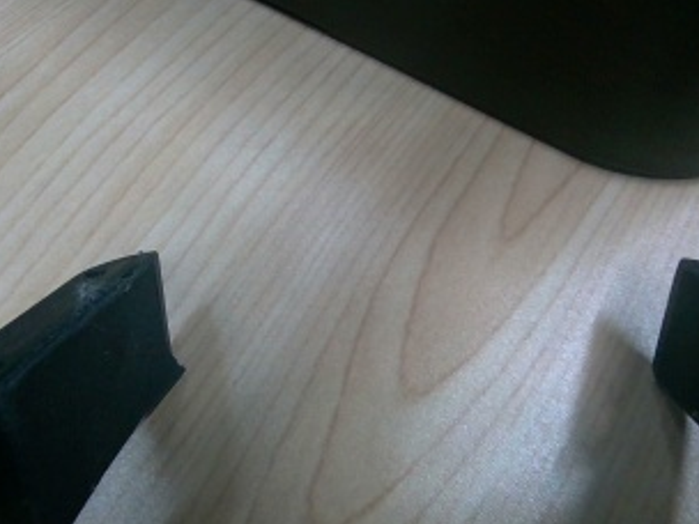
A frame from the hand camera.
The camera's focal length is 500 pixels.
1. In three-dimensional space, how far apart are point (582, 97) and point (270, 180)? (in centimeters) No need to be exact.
Around 7 centimeters.
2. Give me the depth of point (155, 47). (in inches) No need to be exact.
Around 5 inches.
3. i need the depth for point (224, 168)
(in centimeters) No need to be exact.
Around 11 centimeters.
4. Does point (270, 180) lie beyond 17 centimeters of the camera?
No
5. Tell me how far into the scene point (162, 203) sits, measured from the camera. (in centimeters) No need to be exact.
I'd say 11 centimeters.
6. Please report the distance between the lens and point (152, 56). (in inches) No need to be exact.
The depth is 5 inches.
